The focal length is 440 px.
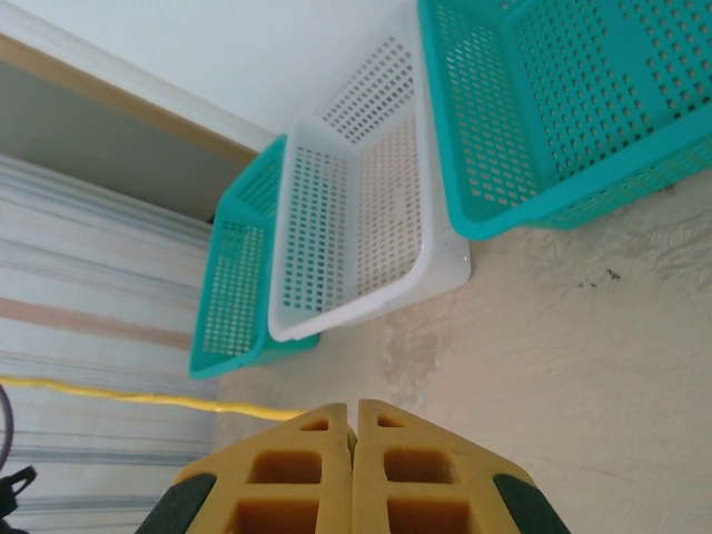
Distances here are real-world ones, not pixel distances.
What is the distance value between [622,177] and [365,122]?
1.434ft

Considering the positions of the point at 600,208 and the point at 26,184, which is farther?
the point at 26,184

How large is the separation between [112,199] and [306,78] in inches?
19.04

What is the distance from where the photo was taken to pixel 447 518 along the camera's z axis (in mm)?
61

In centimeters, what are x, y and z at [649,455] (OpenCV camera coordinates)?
(19.1, 12.3, 28.0)

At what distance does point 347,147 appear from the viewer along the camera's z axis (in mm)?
665

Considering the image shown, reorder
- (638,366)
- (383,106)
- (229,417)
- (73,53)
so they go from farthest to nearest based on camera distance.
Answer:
(229,417), (73,53), (383,106), (638,366)

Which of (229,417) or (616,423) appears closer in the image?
(616,423)

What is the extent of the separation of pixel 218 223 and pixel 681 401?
0.74m

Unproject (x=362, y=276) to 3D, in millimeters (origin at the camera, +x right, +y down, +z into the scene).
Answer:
(11, 16, 575)

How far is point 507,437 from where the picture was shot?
0.36 meters

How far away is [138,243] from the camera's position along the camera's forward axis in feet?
3.01

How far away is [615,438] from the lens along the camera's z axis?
0.30 metres

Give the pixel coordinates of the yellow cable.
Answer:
(111, 393)

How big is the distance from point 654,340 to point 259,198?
66.6 cm

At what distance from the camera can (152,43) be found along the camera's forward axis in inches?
25.61

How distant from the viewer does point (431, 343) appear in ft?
1.49

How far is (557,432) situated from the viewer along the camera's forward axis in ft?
1.08
